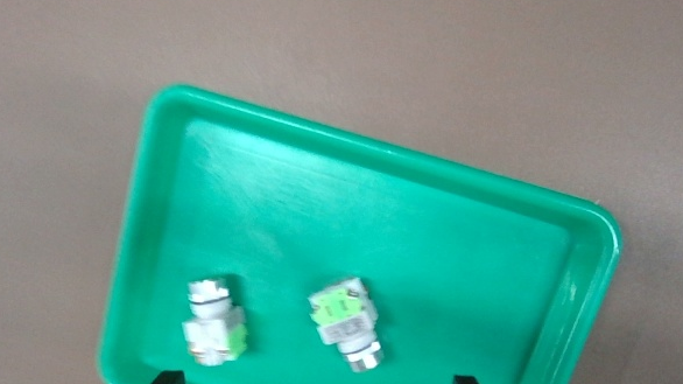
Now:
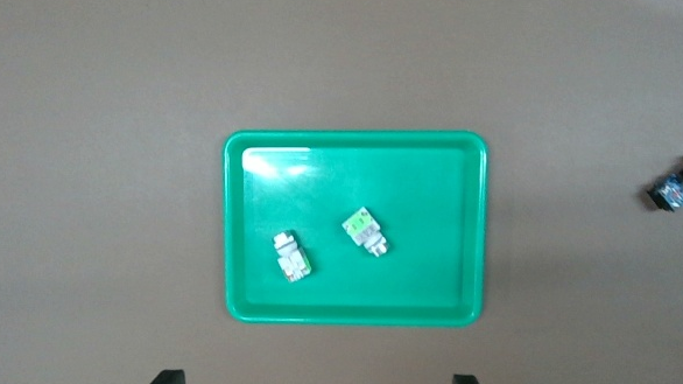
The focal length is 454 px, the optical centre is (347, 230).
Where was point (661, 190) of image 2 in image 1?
out of view
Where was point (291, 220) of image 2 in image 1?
[236, 258]
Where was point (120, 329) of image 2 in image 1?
out of view
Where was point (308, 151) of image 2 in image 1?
[295, 153]
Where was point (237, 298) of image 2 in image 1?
[118, 352]
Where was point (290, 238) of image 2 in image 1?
[222, 292]
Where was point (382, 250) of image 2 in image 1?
[368, 363]
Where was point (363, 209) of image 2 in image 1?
[354, 283]
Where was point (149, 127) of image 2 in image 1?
[55, 39]
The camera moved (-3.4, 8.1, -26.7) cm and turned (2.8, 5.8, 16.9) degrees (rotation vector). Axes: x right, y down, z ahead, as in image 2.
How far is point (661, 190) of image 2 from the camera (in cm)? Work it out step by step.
In image 1: out of view, so can't triangulate
Estimated depth ≈ 56.6 cm
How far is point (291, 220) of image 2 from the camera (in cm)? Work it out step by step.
In image 1: (236, 258)
Lens distortion: small
Corrected for the turn = (236, 258) rotated by (-2.8, -5.8, -16.9) degrees = (203, 320)
Disparity in y = 320 - 220 = 100 px
Pixels from centre = 320 - 230 = 90 px
Depth = (focal length * move down - pixels from centre * move ahead) / disparity = (454 * 8.1 - 90 * (-26.7)) / 100 = (3677.4 - (-2403)) / 100 = 6080.4 / 100 = 60.8 cm
